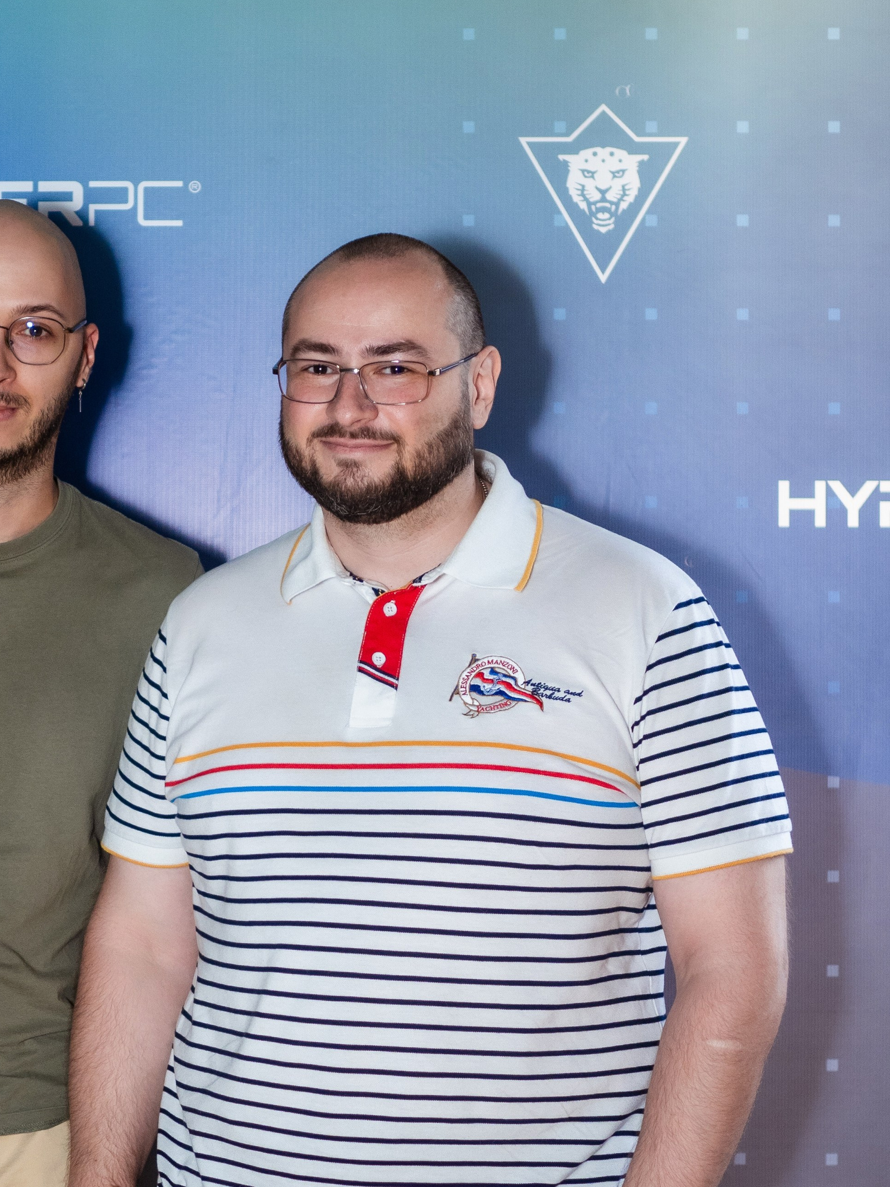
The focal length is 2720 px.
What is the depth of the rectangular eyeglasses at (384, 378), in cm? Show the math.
Edge pixels: (278, 363), (469, 361)
True span ≈ 15.9 cm
Span in the image = sqrt((469 - 278)^2 + (363 - 361)^2) = 191 px
Depth = focal length * true span / span in the image = 2720 * 15.9 / 191 = 226.4 cm
